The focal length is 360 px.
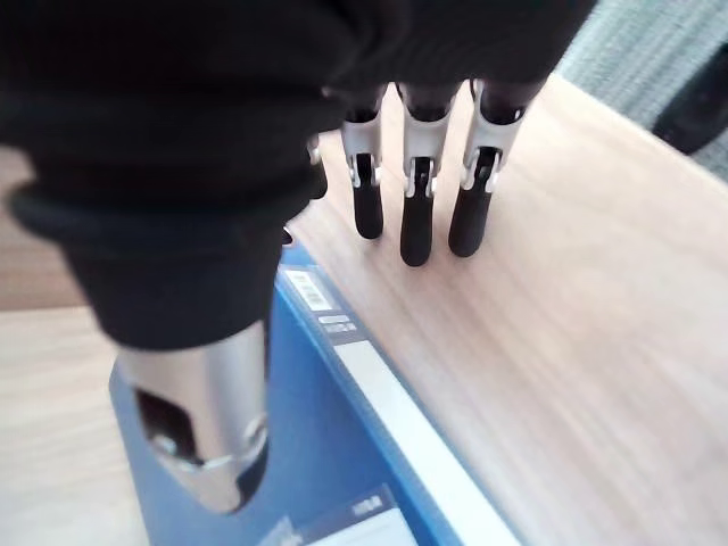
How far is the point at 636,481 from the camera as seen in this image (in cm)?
11.6

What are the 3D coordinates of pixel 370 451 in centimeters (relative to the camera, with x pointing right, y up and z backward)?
(0.7, -4.6, -10.4)

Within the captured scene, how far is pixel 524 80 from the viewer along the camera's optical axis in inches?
2.86

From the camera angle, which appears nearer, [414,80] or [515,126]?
[414,80]

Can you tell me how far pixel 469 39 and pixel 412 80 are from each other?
0.43 inches

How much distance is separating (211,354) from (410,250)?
0.124 m

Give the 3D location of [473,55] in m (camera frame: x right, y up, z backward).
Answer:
(0.022, 0.041, -0.063)

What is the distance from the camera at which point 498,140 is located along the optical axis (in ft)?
0.415

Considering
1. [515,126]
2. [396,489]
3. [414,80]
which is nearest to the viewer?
[414,80]

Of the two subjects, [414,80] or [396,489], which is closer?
[414,80]

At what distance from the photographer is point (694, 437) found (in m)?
0.116

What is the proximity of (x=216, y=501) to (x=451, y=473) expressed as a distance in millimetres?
68

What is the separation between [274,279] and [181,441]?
39mm

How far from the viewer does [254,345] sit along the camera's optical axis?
0.234 ft

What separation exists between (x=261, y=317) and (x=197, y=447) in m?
0.031

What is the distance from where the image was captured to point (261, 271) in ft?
0.206

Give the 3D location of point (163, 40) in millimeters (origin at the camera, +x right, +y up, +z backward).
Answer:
(-19, 26, -38)

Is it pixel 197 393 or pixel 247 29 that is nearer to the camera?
pixel 247 29

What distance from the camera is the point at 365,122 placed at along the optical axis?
0.145m

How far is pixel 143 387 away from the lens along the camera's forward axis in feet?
0.224

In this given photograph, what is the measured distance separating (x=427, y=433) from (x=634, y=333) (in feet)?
0.274

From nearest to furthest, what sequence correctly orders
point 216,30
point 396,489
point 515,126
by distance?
point 216,30 → point 396,489 → point 515,126

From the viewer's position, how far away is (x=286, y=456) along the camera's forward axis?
4.81 inches
